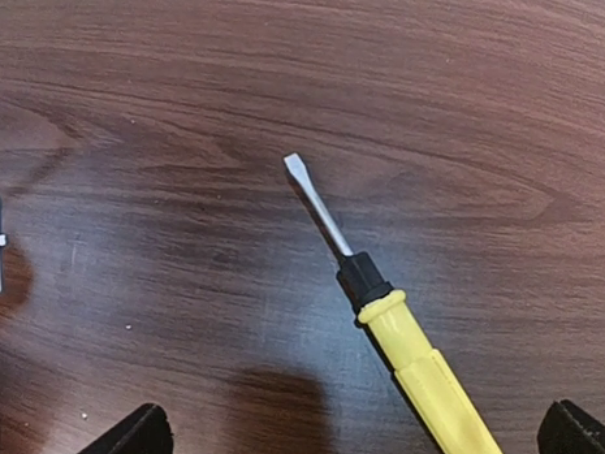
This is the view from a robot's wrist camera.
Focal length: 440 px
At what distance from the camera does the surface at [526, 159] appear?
~18.5 centimetres
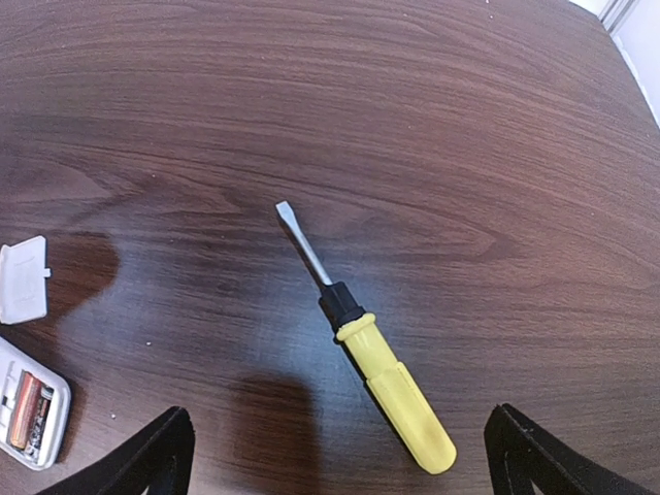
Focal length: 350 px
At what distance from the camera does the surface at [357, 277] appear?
~17.0 centimetres
